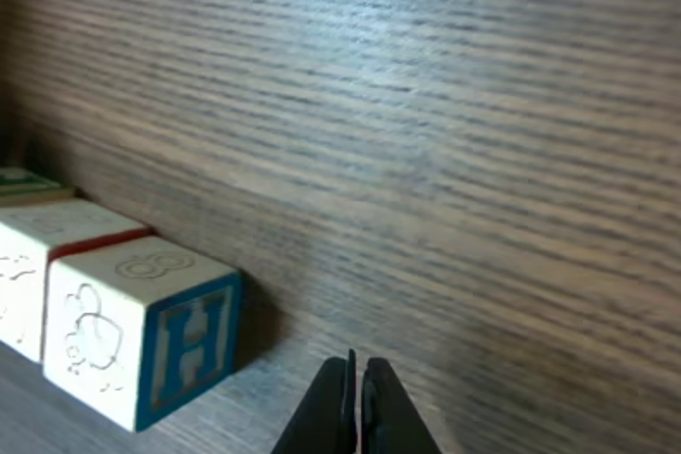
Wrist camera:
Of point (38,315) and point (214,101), point (38,315) is higher.
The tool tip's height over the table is 0.02 m.
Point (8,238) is 0.03 m above the table.
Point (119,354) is 0.03 m above the table.
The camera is 0.10 m above the table.
